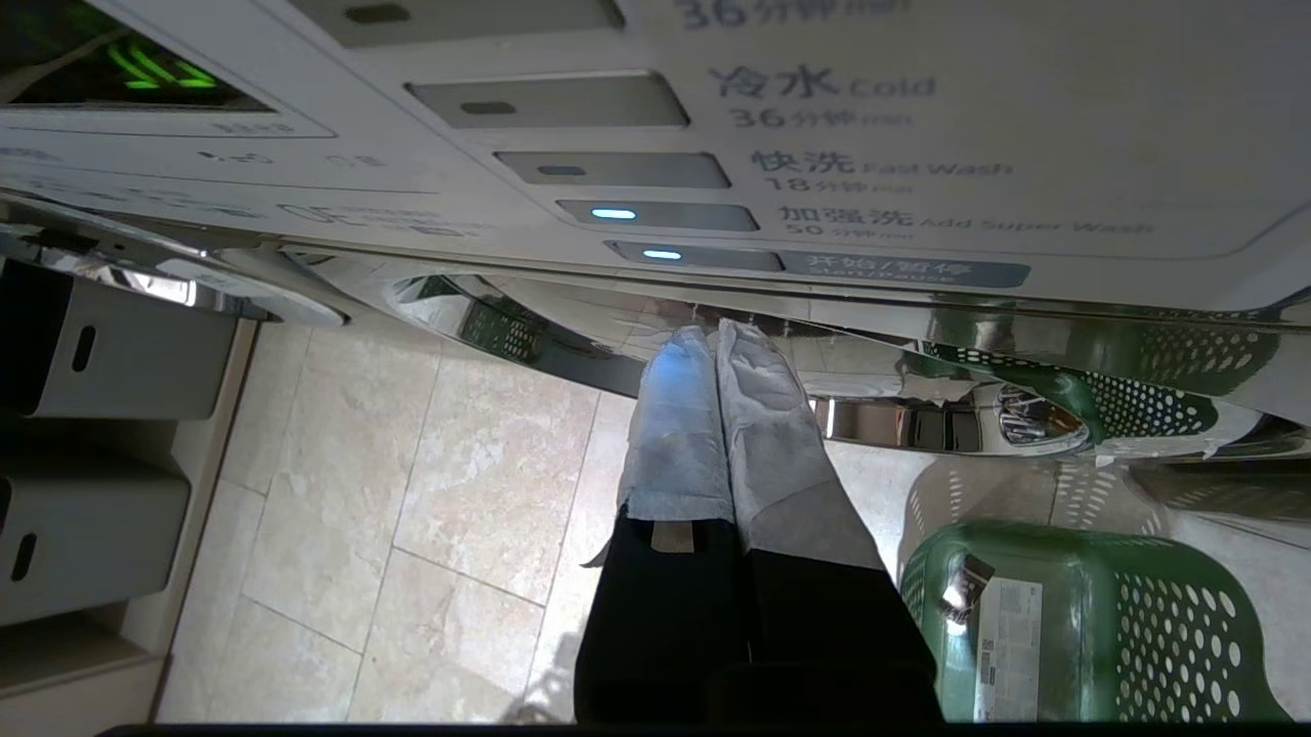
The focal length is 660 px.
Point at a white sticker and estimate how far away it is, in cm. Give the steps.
Location: (1012, 597)
Endpoints: (979, 649), (1039, 651)
Apparent size = sqrt((1039 - 979)^2 + (651 - 649)^2) = 60 px
True size ≈ 7.2 cm
Depth = focal length * true size / apparent size = 660 * 7.2 / 60 = 79.2 cm
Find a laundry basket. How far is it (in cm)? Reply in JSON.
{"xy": [1090, 625], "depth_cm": 80.4}
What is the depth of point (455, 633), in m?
1.144
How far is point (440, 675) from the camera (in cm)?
114.2
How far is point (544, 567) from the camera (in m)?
1.099
